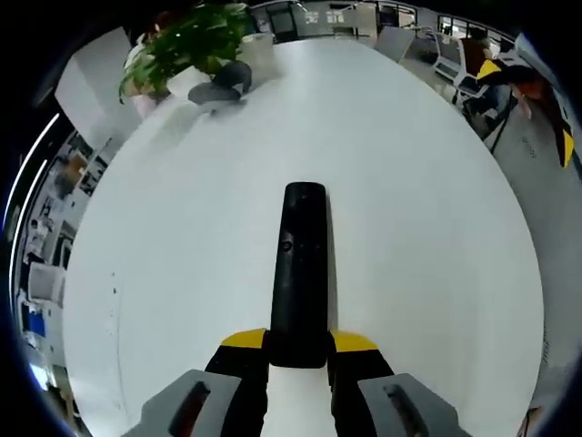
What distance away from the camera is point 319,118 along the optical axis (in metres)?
0.243

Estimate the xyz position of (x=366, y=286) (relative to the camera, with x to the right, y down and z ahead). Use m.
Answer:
(0.052, 0.041, 0.142)

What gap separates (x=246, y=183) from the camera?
0.682ft

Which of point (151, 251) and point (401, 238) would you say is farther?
point (151, 251)

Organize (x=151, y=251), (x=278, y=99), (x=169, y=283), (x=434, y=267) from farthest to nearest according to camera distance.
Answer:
(x=278, y=99) → (x=151, y=251) → (x=169, y=283) → (x=434, y=267)

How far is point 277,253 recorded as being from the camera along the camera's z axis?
0.137m

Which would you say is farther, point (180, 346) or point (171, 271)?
point (171, 271)

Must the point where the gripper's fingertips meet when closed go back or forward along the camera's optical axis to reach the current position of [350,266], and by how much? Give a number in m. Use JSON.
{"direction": "forward", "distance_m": 0.027}

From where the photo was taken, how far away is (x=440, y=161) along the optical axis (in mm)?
181

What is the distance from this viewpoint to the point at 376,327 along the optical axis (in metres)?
0.127

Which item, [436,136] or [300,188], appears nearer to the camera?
[300,188]

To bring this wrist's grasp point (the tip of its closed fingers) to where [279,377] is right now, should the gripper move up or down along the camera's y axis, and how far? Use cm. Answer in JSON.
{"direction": "down", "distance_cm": 6.3}

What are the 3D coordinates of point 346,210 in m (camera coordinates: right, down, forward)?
(0.041, -0.021, 0.173)

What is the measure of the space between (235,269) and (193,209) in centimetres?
10.4

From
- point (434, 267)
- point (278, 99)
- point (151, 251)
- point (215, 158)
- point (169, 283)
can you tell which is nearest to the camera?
point (434, 267)

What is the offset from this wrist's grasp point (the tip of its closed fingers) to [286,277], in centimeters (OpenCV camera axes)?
(-0.7, -2.2, -0.1)

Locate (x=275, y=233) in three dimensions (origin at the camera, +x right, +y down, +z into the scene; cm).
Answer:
(-2.3, 0.0, 17.5)

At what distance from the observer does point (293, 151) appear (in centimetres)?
21.8

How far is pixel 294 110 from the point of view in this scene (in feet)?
0.867

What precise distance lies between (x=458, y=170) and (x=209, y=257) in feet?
1.007

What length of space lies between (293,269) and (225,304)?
0.079 meters

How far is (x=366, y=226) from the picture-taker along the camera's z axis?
0.163 metres

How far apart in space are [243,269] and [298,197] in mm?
80

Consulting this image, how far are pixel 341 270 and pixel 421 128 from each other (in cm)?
24.1

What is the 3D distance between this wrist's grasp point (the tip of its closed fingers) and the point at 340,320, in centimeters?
3.7

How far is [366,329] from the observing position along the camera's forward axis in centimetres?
12.8

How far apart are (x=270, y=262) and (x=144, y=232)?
0.211 meters
